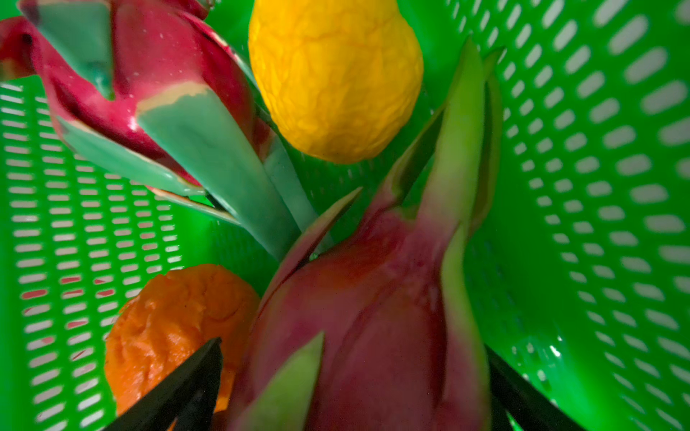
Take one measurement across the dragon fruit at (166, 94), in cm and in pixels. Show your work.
Real size ~ 7.3 cm
Edge pixels: (124, 176), (204, 23)
Size in pixels = sqrt((204 - 124)**2 + (176 - 23)**2) = 173 px
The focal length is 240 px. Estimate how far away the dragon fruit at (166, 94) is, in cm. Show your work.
Depth = focal length * real size / size in pixels = 240 * 7.3 / 173 = 10.1 cm
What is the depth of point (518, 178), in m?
0.102
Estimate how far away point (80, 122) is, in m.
0.091
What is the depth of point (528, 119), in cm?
8.7
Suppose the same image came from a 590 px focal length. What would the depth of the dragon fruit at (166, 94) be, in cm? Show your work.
Depth = focal length * real size / size in pixels = 590 * 7.3 / 173 = 24.9 cm
